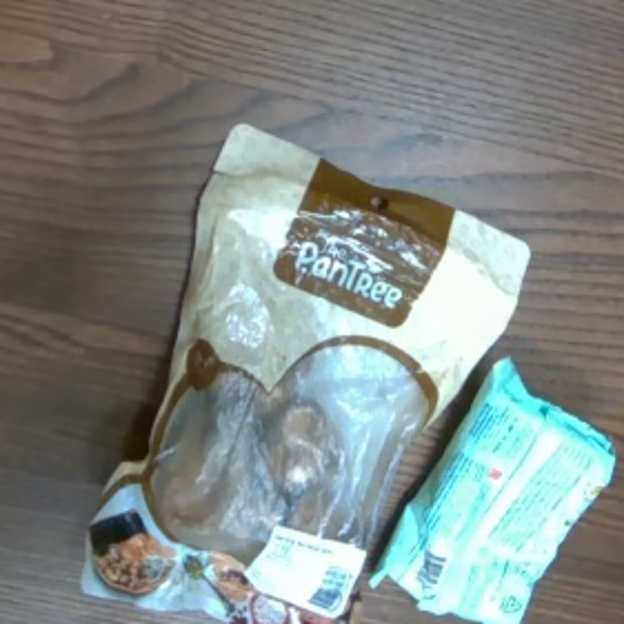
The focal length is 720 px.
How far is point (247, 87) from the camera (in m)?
0.341
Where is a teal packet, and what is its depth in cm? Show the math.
Location: (511, 487)
Edge pixels: (435, 611), (560, 409)
Size in the image = sqrt((560 - 435)^2 + (611 - 409)^2) = 238 px
True size: about 11.6 cm
Depth = focal length * true size / size in the image = 720 * 11.6 / 238 = 35.1 cm
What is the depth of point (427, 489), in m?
0.348
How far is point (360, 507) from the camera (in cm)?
33.8
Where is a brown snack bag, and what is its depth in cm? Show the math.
Location: (354, 283)
Edge pixels: (213, 614), (383, 189)
Size in the image = sqrt((383 - 213)^2 + (614 - 189)^2) = 458 px
True size: about 21.5 cm
Depth = focal length * true size / size in the image = 720 * 21.5 / 458 = 33.8 cm
